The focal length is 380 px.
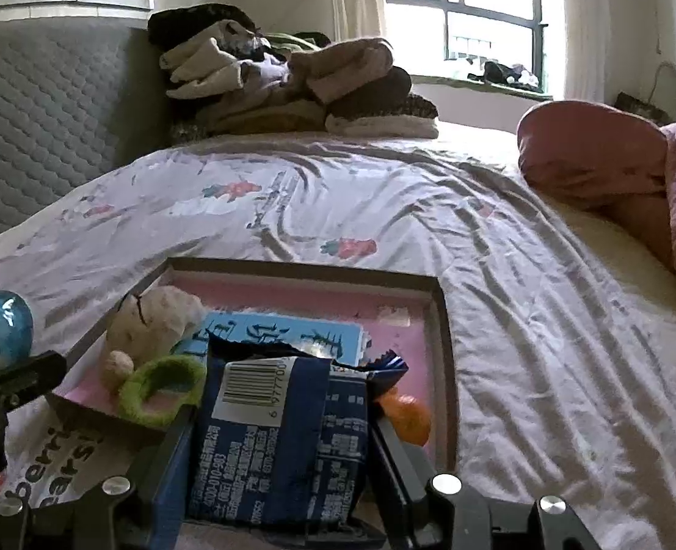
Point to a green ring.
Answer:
(159,387)

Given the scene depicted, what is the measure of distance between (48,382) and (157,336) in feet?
0.50

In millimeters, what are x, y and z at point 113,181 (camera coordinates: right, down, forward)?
(-523, -238, 761)

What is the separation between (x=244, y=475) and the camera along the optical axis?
0.09m

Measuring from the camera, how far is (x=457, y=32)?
280.0 centimetres

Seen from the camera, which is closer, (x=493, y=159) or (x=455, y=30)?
(x=493, y=159)

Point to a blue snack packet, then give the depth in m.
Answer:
(281, 432), 0.092 m

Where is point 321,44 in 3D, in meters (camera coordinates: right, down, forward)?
(-0.057, -1.666, 2.347)

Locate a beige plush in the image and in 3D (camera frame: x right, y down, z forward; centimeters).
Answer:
[156,319], at (-15.1, 3.6, 28.4)

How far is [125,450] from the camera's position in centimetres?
20.9

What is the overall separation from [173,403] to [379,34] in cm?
264.2

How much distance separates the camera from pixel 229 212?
575mm

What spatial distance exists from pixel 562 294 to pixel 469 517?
1.367 feet

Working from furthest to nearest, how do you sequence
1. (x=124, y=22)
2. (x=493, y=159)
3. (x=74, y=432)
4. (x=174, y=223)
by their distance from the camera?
(x=124, y=22)
(x=493, y=159)
(x=174, y=223)
(x=74, y=432)

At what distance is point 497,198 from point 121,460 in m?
0.68

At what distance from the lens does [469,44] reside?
9.300 ft

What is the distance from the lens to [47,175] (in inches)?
29.07

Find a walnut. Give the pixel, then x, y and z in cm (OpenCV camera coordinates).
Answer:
(119, 365), at (-16.5, 6.7, 24.4)

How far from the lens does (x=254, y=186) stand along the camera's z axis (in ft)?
2.21

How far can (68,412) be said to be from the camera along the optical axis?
21.4 centimetres

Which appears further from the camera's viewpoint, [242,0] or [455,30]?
[455,30]
